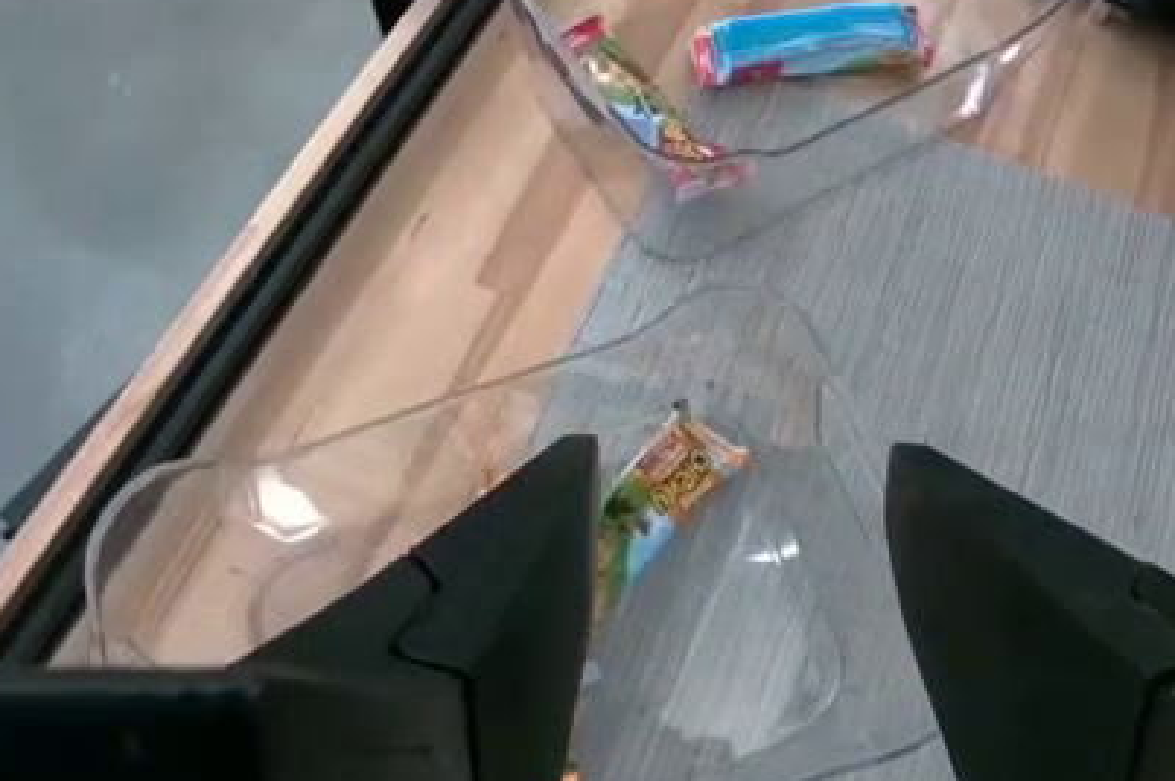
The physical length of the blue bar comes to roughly 13 centimeters.
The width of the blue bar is 4 centimeters.
